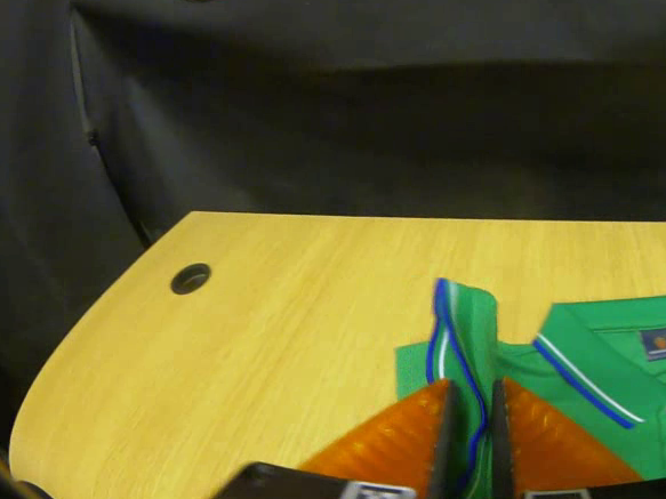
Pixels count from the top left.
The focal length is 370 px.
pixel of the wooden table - <283, 339>
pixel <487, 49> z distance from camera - 0.244m
